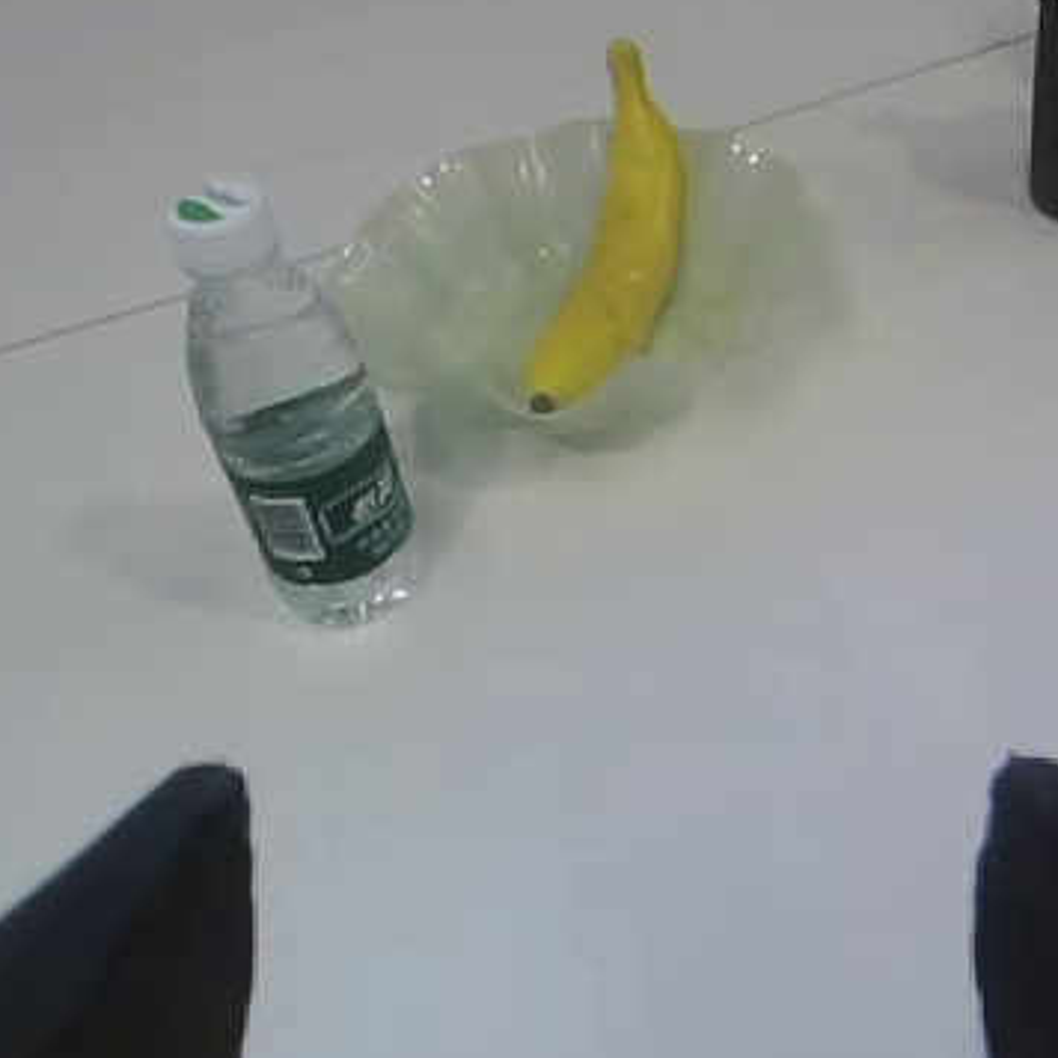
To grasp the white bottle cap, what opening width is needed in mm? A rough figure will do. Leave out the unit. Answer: 32
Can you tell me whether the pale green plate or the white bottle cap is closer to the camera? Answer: white bottle cap
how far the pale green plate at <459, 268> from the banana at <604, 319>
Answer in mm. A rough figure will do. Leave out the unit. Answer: 105
